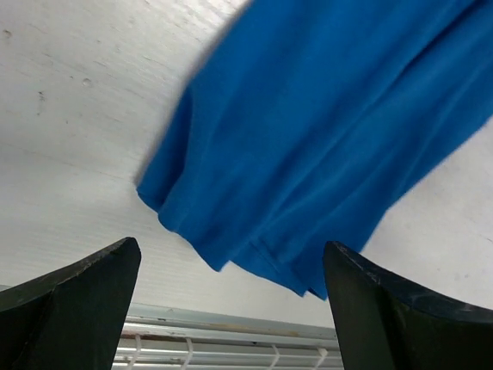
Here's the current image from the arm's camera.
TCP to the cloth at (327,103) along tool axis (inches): 3.5
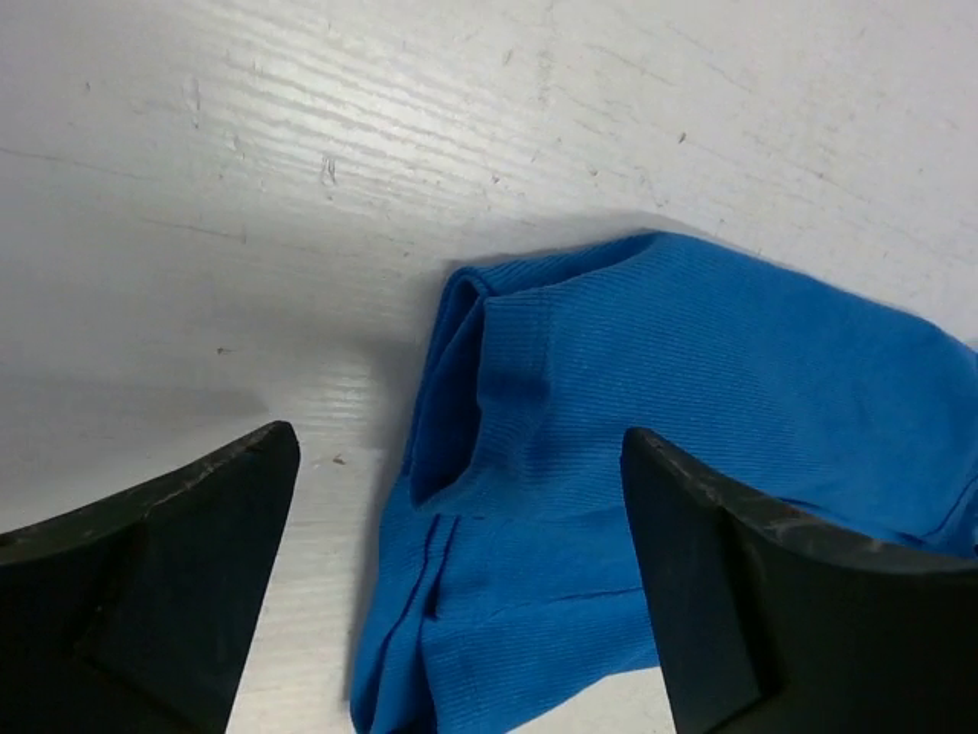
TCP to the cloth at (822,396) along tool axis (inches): 2.6
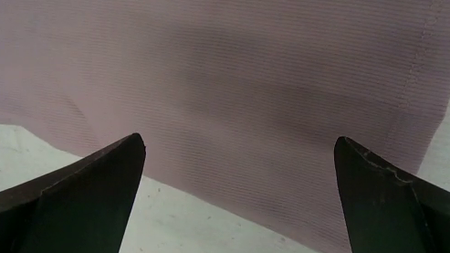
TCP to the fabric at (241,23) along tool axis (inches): 1.9
